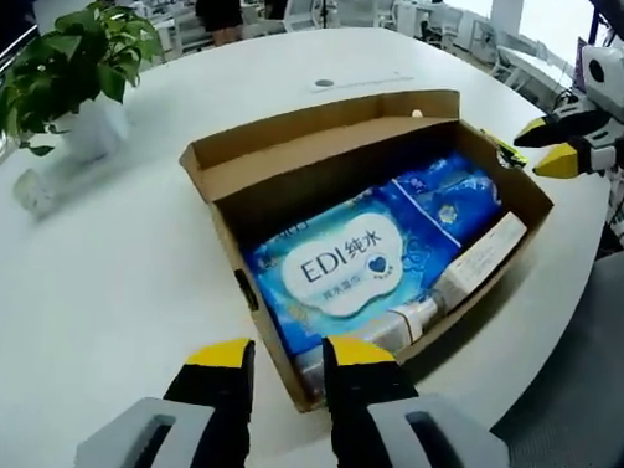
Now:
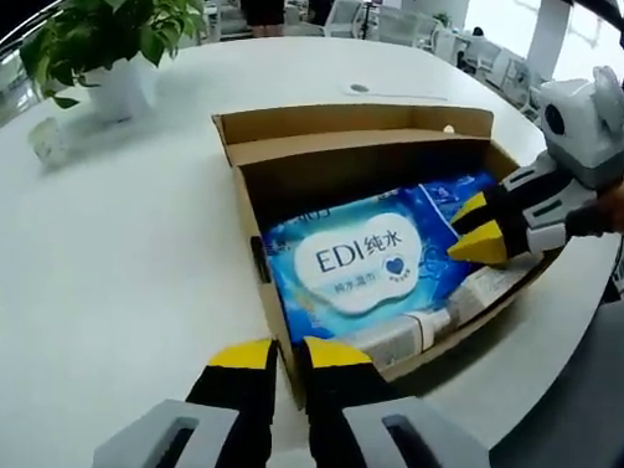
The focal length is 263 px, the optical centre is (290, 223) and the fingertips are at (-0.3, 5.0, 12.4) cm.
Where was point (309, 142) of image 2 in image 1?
[280, 153]
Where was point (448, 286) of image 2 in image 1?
[432, 275]
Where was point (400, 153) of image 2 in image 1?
[370, 152]
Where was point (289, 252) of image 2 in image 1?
[276, 268]
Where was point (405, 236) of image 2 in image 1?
[384, 233]
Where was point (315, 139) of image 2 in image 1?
[286, 149]
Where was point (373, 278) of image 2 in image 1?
[358, 280]
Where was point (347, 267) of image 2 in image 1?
[332, 273]
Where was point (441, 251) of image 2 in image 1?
[422, 241]
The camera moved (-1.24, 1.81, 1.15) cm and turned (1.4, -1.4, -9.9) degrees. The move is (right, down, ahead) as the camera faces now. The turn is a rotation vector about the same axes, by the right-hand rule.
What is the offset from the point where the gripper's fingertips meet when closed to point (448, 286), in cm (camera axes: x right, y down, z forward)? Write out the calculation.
In image 1: (432, 275)
Lens distortion: large, but it has little effect on this depth
With the camera's turn undone = (432, 275) rotated by (-1.4, 1.4, 9.9) degrees = (429, 307)
Shift in y = 307 - 286 = 21 px
Pixels from centre = 307 - 223 = 84 px
Depth = (focal length · move down - pixels from centre · move ahead) / shift = (263 · 1.81 - 84 · 1.15) / 21 = (476.03 - 96.6) / 21 = 379.43 / 21 = 18.1 cm
Right of the camera ≈ 12.8 cm
Down from the camera ≈ 5.0 cm
From the fingertips = (right, down, depth) - fingertips = (12.8, 5.0, 18.1) - (-0.3, 5.0, 12.4) = (13.1, 0.0, 5.7) cm
Between the fingers? no
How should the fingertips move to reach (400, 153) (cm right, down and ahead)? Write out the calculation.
In image 1: (370, 152)
Lens distortion: too large to triangulate
Depth ≈ 21.2 cm
Right of the camera ≈ 9.6 cm
Down from the camera ≈ -6.2 cm
From the fingertips = (right, down, depth) - fingertips = (9.6, -6.2, 21.2) - (-0.3, 5.0, 12.4) = (9.9, -11.2, 8.8) cm
Between the fingers? no
